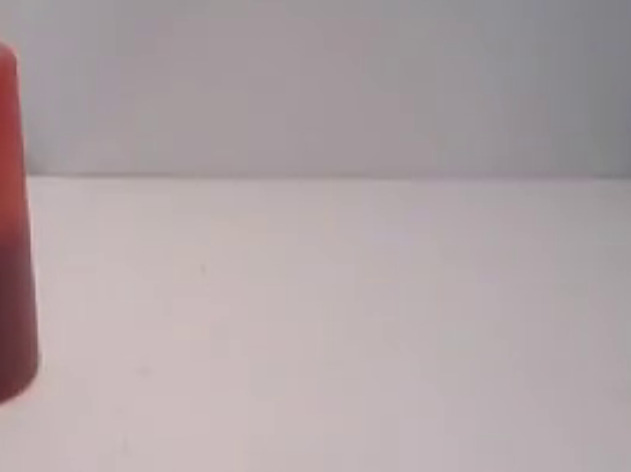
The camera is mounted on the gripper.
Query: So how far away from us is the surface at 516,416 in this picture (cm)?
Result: 50.7 centimetres.
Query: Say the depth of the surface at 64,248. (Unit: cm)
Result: 64.0 centimetres.
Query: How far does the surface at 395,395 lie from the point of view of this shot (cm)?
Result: 51.8 centimetres.
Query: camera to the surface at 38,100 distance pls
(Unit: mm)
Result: 719 millimetres.
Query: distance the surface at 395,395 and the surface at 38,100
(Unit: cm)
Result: 32.8 centimetres.
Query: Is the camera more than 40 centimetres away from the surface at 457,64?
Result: Yes.
